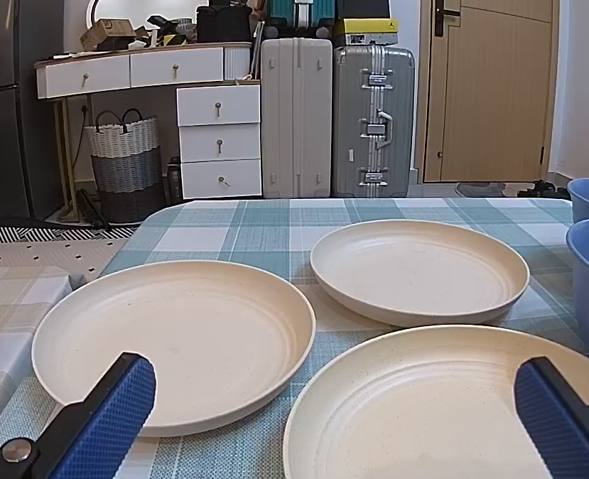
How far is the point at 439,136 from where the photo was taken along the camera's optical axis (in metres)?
2.970

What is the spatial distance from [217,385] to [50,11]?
2.710m

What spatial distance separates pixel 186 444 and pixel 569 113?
3.678m

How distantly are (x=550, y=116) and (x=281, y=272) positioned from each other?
3.448 meters

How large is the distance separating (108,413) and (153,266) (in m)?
0.371

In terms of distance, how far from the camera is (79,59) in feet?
6.434

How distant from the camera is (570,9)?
8.489 feet

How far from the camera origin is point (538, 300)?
0.426 metres

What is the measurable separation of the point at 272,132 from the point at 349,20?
29.80 inches

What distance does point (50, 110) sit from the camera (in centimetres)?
223.8

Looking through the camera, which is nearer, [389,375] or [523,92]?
[389,375]

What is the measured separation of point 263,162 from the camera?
2.284m

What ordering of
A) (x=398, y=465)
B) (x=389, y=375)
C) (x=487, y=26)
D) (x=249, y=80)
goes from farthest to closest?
1. (x=487, y=26)
2. (x=249, y=80)
3. (x=389, y=375)
4. (x=398, y=465)

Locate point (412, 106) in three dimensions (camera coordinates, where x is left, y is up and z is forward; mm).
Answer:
(-626, 719, 2205)

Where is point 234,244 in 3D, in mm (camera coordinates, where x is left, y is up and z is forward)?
(81, -6, 586)

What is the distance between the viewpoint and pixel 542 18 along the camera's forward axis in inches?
106.29

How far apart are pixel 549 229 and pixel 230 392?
584mm

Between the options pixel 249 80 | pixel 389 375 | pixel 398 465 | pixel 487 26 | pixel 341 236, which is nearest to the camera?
pixel 398 465

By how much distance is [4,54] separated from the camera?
1.738 metres

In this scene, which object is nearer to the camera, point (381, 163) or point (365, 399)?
point (365, 399)

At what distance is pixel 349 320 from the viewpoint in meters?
0.404

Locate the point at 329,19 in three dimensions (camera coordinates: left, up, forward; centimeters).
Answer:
(-16.9, 118.7, 213.6)

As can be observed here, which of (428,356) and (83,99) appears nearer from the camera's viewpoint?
(428,356)
